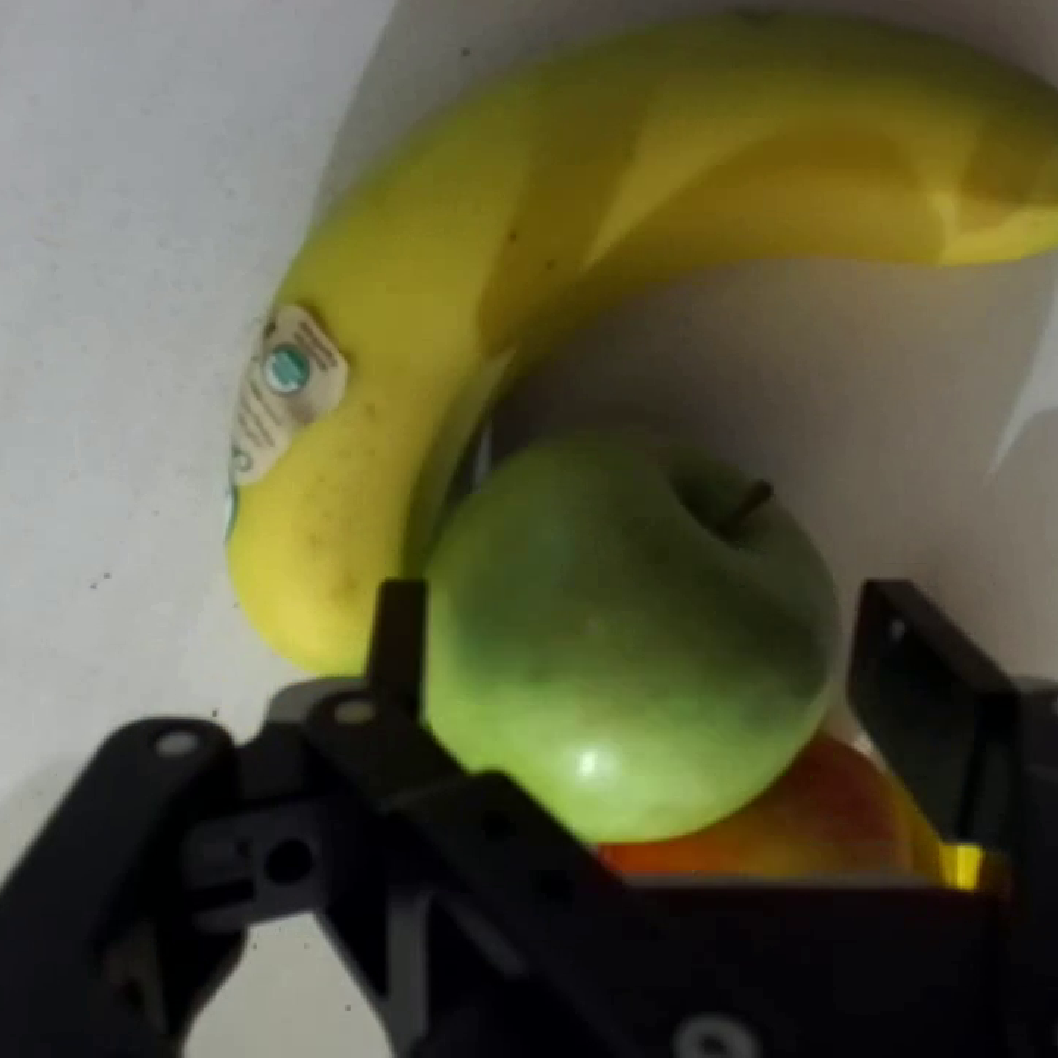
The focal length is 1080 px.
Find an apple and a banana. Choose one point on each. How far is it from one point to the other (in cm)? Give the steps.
Apple: at (632, 619), depth ≈ 15.6 cm
Banana: at (736, 137), depth ≈ 16.9 cm
Gap across the image ≈ 7.7 cm
Depth gap = 16.9 - 15.6 = 1.3 cm
Straight-line distance = √(gap across the image² + depth gap²) = √(7.7² + 1.3²) = 7.8 cm
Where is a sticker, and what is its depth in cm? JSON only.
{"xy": [293, 387], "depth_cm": 17.2}
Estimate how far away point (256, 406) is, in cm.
17.5
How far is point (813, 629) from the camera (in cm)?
16.5
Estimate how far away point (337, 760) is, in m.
0.113
